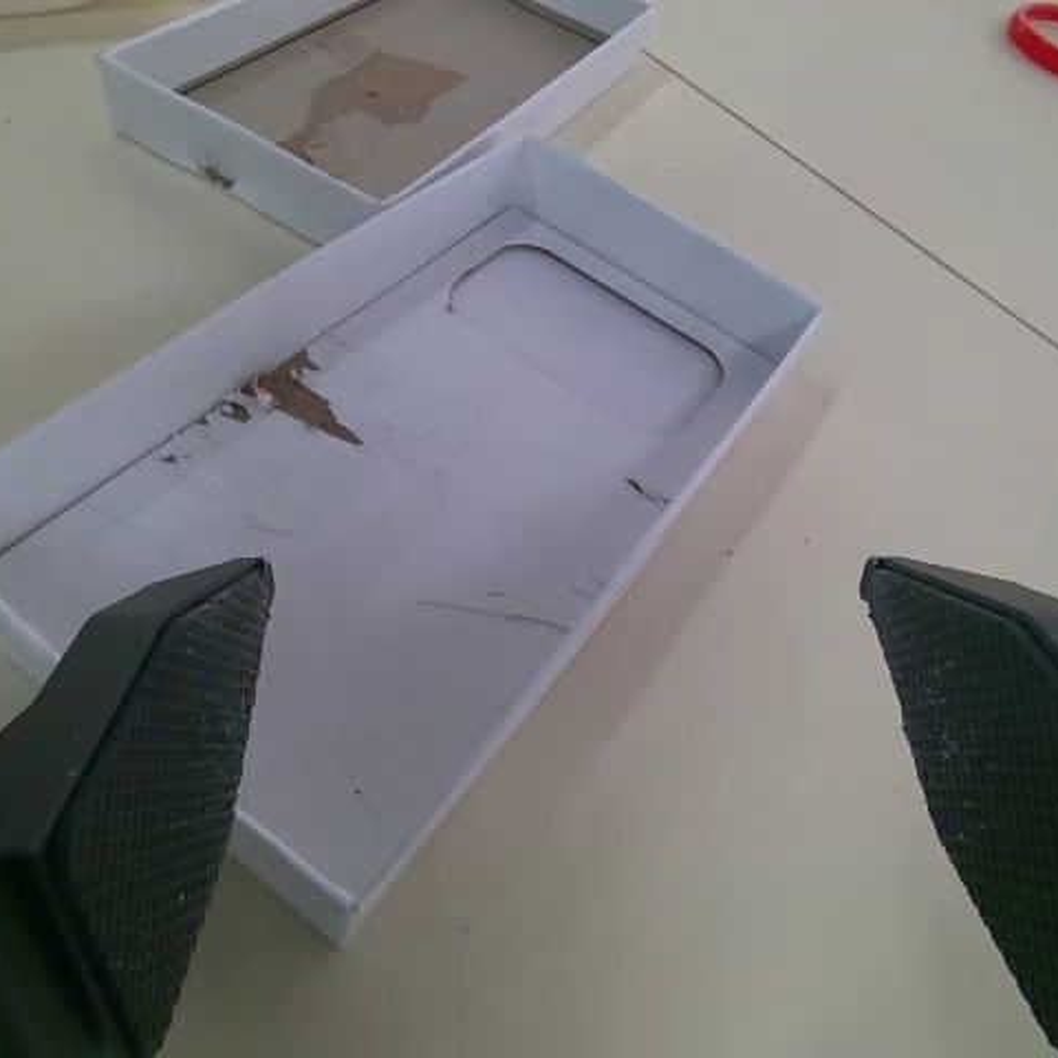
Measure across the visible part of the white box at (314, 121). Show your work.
True size ~ 15.4 cm
Opposite edges: (113, 121), (565, 121)
Size in pixels = 565 - 113 = 452 px
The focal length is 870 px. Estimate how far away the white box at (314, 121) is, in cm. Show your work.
Depth = focal length * true size / size in pixels = 870 * 15.4 / 452 = 29.6 cm
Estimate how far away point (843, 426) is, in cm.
27.1
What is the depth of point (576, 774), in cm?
18.8
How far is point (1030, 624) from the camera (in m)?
0.075
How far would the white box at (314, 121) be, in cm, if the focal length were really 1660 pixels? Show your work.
Depth = focal length * true size / size in pixels = 1660 * 15.4 / 452 = 56.6 cm
